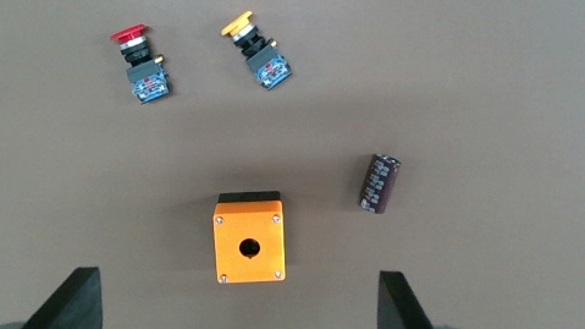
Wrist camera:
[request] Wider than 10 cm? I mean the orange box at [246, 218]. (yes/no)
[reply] No.
